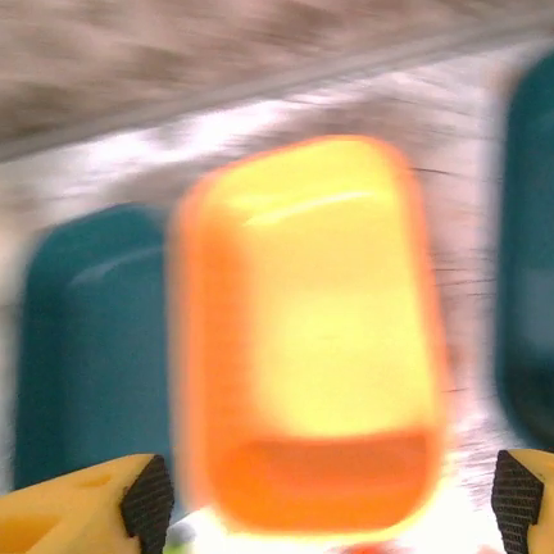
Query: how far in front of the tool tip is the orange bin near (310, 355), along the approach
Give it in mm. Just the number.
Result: 241
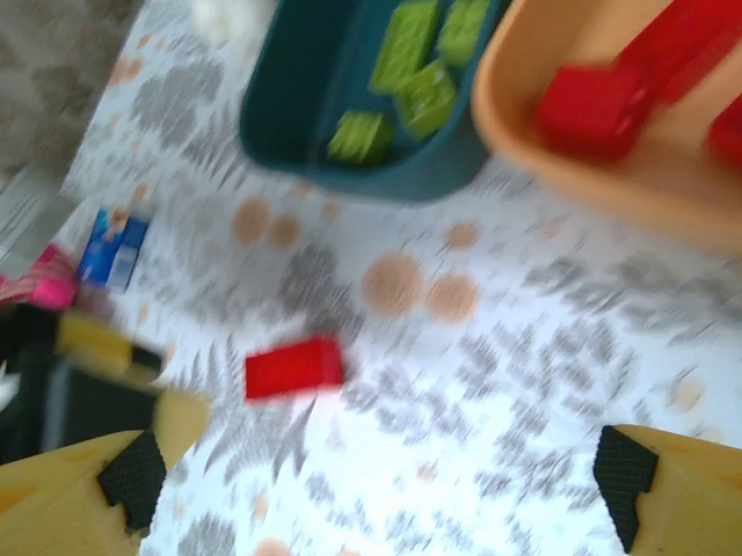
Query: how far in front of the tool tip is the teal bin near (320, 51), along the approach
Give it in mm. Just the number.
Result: 310
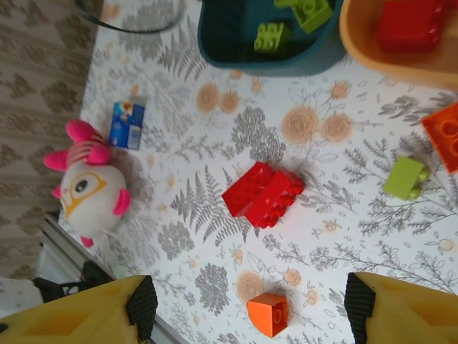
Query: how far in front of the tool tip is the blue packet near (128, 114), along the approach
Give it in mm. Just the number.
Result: 397
